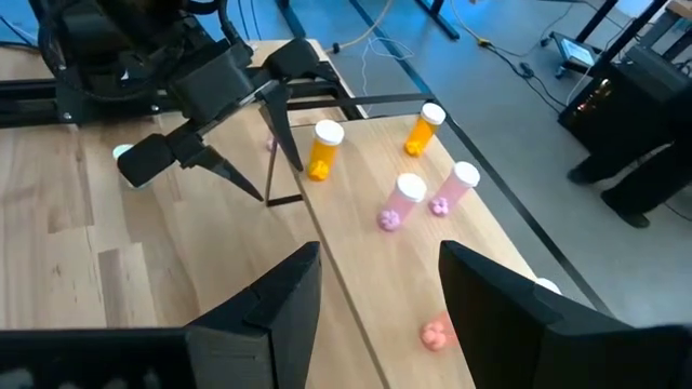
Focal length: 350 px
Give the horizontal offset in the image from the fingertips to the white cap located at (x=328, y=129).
3.4 centimeters left

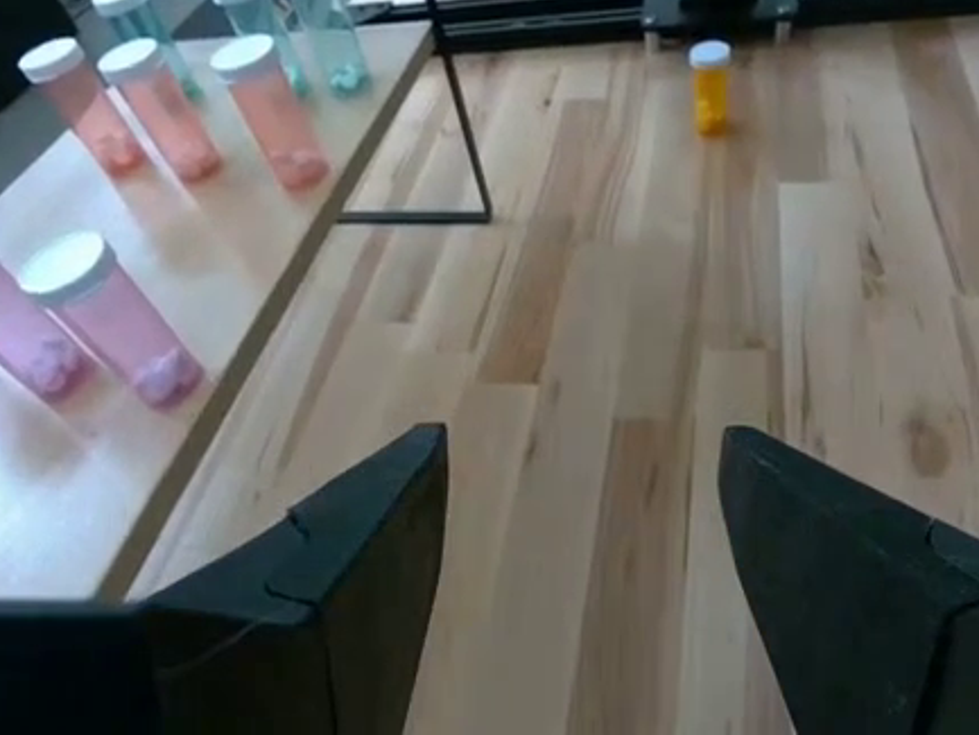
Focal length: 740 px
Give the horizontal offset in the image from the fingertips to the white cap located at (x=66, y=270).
14.4 centimeters left

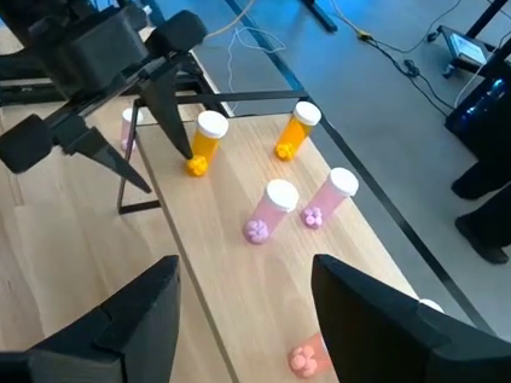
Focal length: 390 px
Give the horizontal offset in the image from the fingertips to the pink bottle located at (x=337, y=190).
9.2 centimeters right

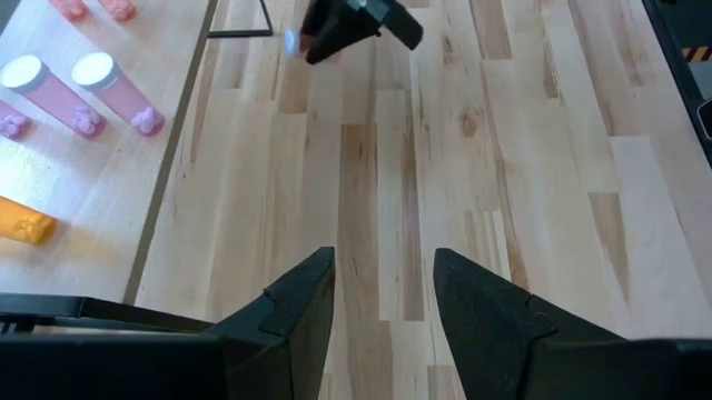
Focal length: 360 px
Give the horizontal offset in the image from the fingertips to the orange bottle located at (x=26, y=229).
24.6 centimeters left

